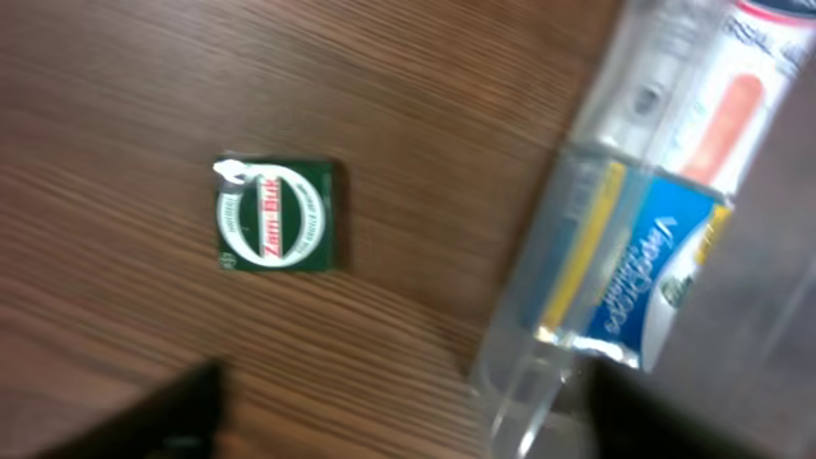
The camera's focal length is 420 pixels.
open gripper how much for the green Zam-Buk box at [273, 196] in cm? Approximately 6.1 centimeters.
